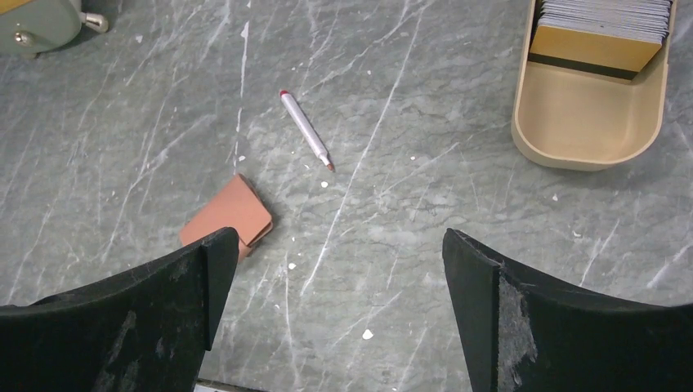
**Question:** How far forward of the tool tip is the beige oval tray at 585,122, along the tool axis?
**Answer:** 170mm

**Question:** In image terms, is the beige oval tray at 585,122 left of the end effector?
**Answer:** No

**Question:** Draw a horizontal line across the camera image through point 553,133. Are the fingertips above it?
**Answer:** No

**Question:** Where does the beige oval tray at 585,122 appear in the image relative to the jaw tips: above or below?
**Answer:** Above

